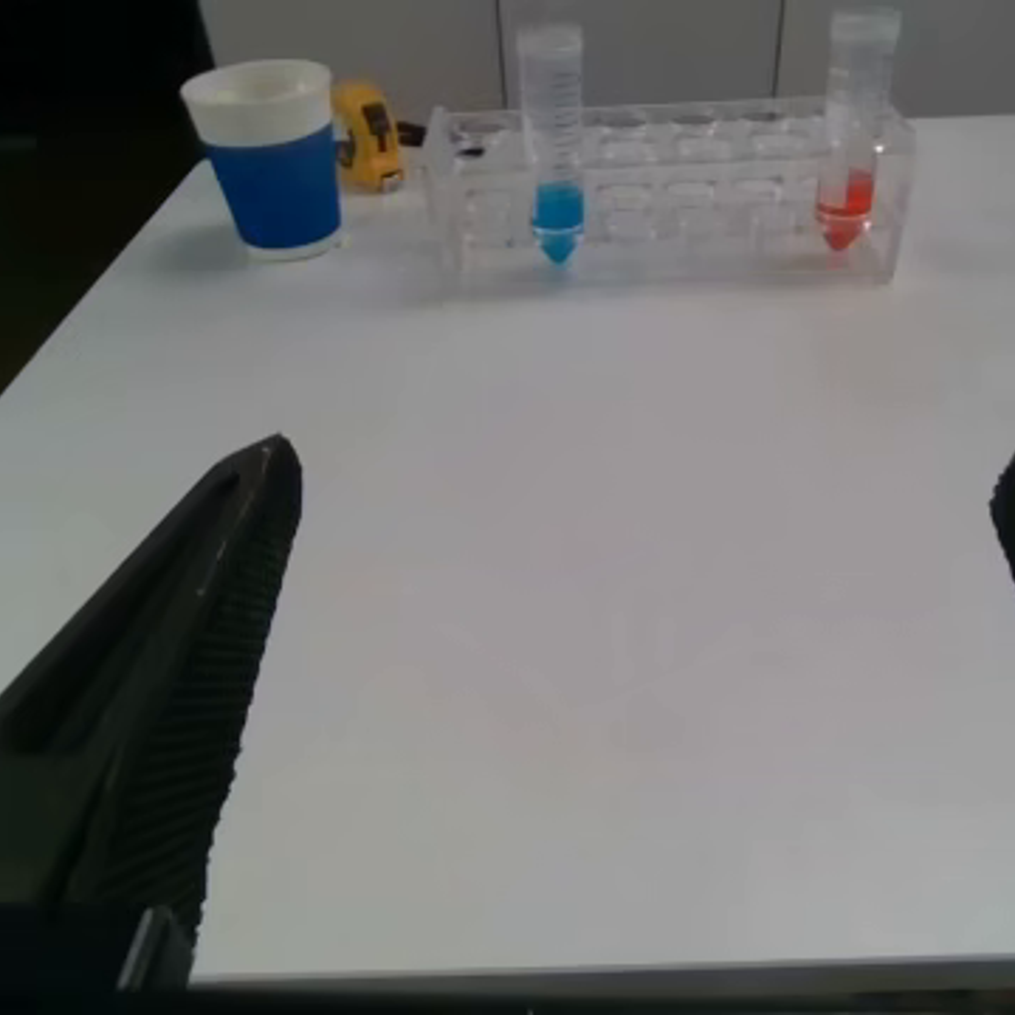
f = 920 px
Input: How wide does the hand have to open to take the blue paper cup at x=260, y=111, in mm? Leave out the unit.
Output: 63
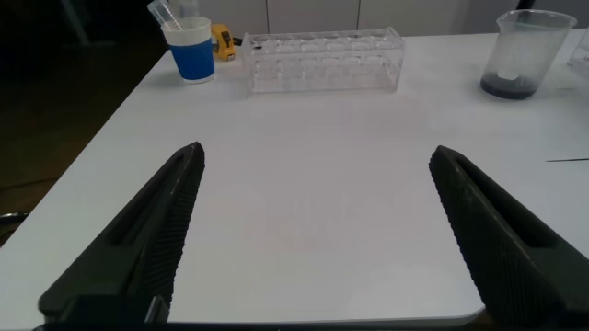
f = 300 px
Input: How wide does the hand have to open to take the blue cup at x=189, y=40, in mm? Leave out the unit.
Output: 62
